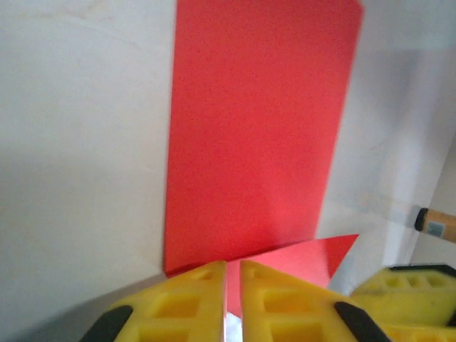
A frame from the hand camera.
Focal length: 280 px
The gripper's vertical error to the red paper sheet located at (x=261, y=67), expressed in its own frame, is 0.06 m up.
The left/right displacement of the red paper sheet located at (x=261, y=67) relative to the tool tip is 0.01 m to the right.
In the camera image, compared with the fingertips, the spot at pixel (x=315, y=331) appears lower.
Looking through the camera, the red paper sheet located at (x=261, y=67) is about 0.09 m away.
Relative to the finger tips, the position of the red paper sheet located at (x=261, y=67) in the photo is higher.
